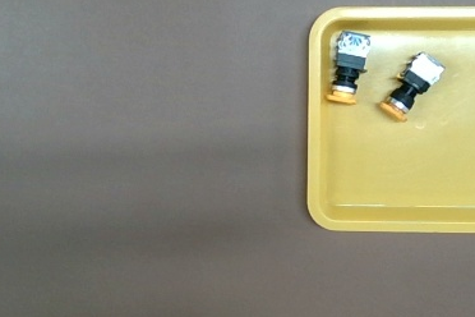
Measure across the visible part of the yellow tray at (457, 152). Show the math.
Physical size ≈ 26.3 cm
Edge pixels: (457, 8), (457, 231)
Size in pixels = 231 - 8 = 223 px
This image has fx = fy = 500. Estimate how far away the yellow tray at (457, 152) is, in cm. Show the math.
Depth = focal length × physical size / size in pixels = 500 × 26.3 / 223 = 59.0 cm
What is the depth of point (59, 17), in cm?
60.2
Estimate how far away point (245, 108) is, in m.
0.61
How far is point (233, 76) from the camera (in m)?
0.61
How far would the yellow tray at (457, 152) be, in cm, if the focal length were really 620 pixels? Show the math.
Depth = focal length × physical size / size in pixels = 620 × 26.3 / 223 = 73.1 cm
